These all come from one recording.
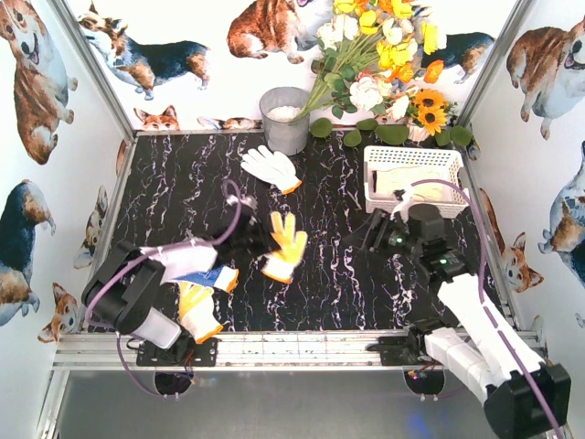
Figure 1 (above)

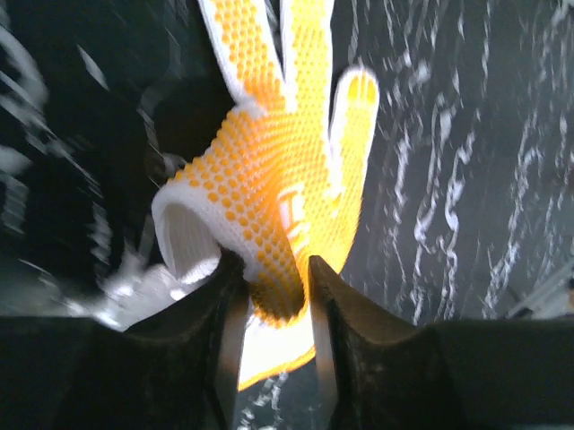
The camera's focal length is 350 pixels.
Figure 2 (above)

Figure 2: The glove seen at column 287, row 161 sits 43 millimeters from the gripper's fingertips.
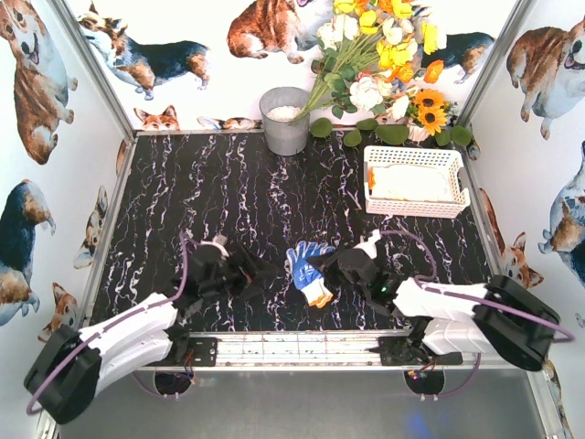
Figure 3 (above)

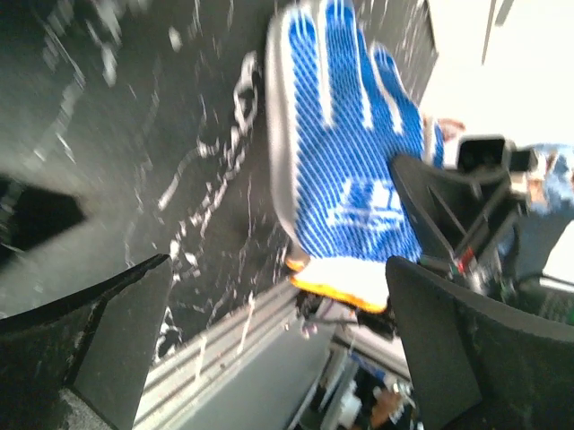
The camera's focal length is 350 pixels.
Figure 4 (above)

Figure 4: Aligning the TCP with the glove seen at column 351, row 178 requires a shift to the right.
